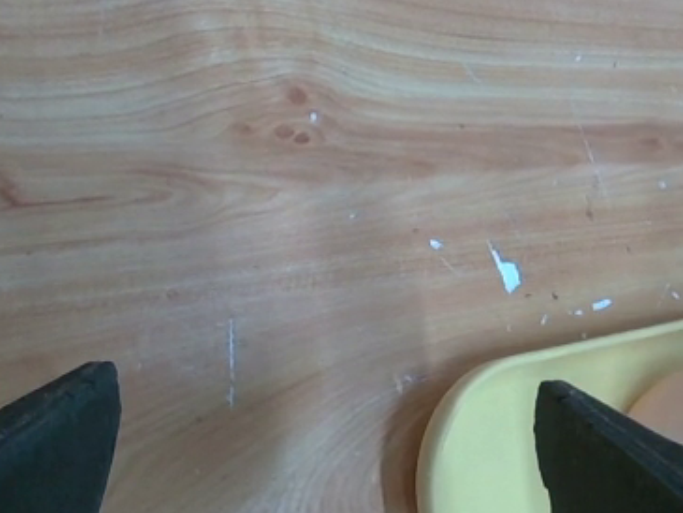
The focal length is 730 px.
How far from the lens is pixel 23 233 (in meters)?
0.162

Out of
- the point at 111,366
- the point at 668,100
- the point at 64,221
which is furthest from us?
the point at 668,100

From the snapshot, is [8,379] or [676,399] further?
[676,399]

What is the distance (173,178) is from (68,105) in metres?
0.029

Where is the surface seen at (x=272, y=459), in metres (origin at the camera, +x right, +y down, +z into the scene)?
(-0.018, 0.052, 0.185)

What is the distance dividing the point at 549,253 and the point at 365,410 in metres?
0.083

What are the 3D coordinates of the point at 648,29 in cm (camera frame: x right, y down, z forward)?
(11.1, -8.2, 26.9)

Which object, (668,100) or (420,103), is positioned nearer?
(420,103)

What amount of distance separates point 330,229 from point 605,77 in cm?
12.2

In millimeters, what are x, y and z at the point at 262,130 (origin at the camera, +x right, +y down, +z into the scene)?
(-21, -33, 193)

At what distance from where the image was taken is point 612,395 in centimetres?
24.1

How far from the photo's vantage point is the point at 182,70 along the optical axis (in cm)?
18.4

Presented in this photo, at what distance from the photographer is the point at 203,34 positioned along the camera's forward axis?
187 mm

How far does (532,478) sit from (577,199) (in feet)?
0.302

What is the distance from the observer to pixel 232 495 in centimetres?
18.0

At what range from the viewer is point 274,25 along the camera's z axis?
19.7cm

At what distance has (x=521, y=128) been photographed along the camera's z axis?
0.236m

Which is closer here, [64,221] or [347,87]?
[64,221]

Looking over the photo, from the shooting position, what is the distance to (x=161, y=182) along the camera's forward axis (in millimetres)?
178

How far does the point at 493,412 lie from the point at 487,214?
60 millimetres

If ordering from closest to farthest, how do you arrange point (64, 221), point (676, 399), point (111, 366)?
point (111, 366) < point (64, 221) < point (676, 399)

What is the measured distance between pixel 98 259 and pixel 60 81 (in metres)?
0.042

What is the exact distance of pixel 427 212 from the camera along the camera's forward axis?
21.6cm
